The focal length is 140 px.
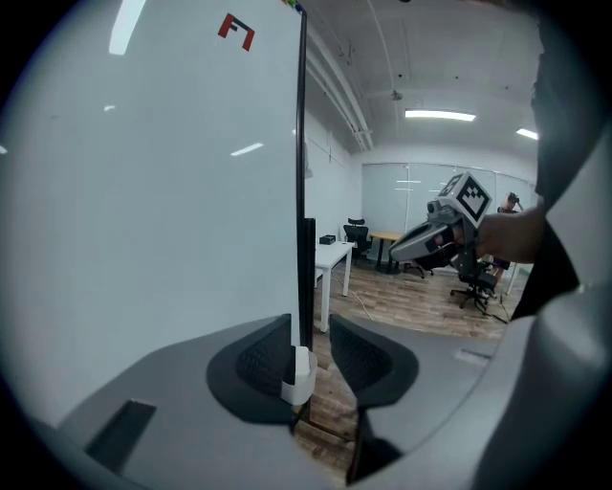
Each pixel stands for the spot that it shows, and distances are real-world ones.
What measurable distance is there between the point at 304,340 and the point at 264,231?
267 mm

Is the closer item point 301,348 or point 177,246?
point 177,246

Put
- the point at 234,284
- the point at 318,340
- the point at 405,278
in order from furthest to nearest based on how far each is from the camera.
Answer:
the point at 405,278
the point at 318,340
the point at 234,284

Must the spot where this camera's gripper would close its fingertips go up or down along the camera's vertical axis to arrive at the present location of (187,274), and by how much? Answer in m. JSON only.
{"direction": "up", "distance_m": 0.030}

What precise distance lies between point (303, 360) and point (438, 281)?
3.280 meters

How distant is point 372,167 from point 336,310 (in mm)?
3248

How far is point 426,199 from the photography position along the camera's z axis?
2604 mm

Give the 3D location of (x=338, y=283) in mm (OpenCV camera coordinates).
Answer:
(502, 656, 2325)

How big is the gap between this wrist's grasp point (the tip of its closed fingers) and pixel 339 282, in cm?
239.1

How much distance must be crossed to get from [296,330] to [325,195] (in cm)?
222.8

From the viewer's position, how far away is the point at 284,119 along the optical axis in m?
0.162

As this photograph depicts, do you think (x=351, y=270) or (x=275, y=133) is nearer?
(x=275, y=133)

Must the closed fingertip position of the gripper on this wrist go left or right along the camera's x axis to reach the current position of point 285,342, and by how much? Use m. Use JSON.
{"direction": "left", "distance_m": 0.024}

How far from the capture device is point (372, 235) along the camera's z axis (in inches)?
107.57

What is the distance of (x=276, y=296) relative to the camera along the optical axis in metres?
0.197

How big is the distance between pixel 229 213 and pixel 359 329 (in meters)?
0.137

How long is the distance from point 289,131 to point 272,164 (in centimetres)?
6.8

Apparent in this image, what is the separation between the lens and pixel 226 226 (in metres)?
0.121

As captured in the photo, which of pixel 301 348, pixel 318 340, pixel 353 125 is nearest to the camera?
pixel 301 348

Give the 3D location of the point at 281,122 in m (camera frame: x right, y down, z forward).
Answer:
(-0.035, -0.165, 0.158)

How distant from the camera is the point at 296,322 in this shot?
0.257m

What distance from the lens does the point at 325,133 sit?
2.063 m

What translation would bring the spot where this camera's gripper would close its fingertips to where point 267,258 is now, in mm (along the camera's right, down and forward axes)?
(-58, -36, 64)

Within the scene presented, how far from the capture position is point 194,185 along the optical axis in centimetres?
9.0

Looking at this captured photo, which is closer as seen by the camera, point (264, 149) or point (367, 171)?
point (264, 149)

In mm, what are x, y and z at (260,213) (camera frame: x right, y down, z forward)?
(-53, -34, 155)

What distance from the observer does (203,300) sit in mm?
105
